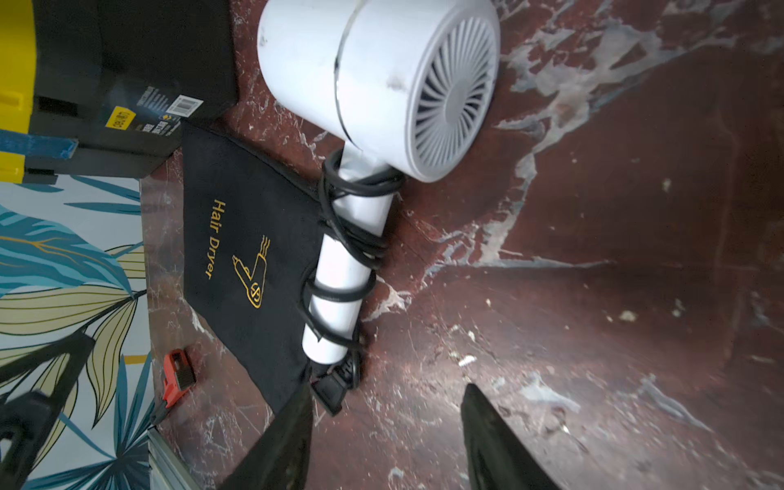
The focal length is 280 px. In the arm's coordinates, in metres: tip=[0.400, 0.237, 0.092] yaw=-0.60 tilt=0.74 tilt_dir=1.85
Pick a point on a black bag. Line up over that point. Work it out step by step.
Black bag: pixel (251, 206)
Where the gripper would land: (464, 333)
Error right in the picture: about -0.213 m
Error up in the picture: about 0.078 m
Picture right, in the arm's axes = (cos(yaw), sin(yaw)) = (cos(-0.60), sin(-0.60)) = (0.825, -0.565)
Picture up, in the arm's axes = (-sin(yaw), cos(yaw)) = (0.565, 0.825)
Move = error right * picture right + error up * picture up = -0.213 * (0.825, -0.565) + 0.078 * (0.565, 0.825) = (-0.132, 0.185) m
Target = tip + move = (0.400, 0.237) + (-0.132, 0.185) = (0.268, 0.422) m
Length of the move = sqrt((-0.132)^2 + 0.185^2) = 0.227 m
Lined up to begin with (within 0.02 m)? 0.227 >= 0.02, so no
